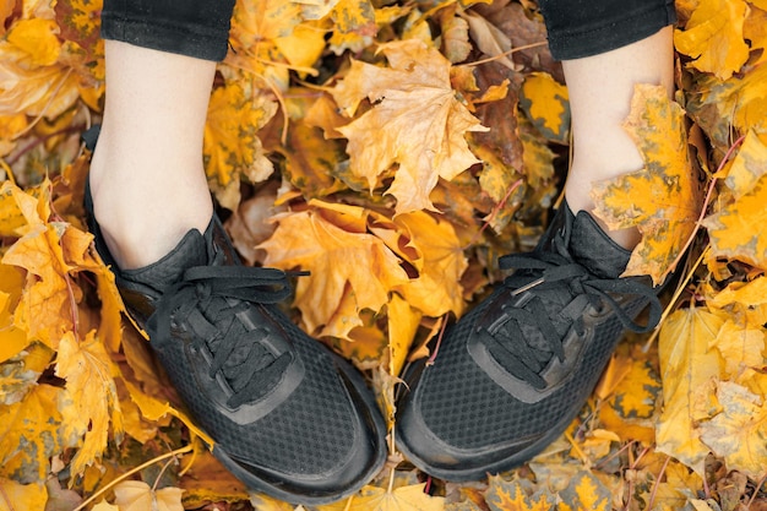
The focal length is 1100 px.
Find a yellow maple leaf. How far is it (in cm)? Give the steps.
Position in the image: (653, 185)
Opposite edges: (653, 281), (656, 87)
Apparent size = √((656 − 653)² + (281 − 87)²) = 194 px
Physical size ≈ 11.5 cm
Depth = focal length × physical size ÷ apparent size = 1100 × 11.5 ÷ 194 = 65.2 cm
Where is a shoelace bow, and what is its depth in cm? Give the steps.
Position in the image: (569, 314)
Opposite edges: (490, 338), (635, 280)
Apparent size = √((635 − 490)² + (338 − 280)²) = 156 px
Physical size ≈ 10.0 cm
Depth = focal length × physical size ÷ apparent size = 1100 × 10.0 ÷ 156 = 70.5 cm
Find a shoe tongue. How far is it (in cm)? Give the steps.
Position in the image: (173, 262)
Opposite edges: (128, 280), (207, 243)
Apparent size = √((207 − 128)² + (280 − 243)²) = 87 px
Physical size ≈ 5.4 cm
Depth = focal length × physical size ÷ apparent size = 1100 × 5.4 ÷ 87 = 68.3 cm
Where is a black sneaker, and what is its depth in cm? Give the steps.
Position in the image: (253, 371)
Opposite edges: (88, 190), (355, 489)
Apparent size = √((355 − 88)² + (489 − 190)²) = 401 px
Physical size ≈ 25.8 cm
Depth = focal length × physical size ÷ apparent size = 1100 × 25.8 ÷ 401 = 70.8 cm
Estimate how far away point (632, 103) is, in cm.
64.4
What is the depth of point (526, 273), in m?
0.725
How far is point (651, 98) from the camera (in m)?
0.645
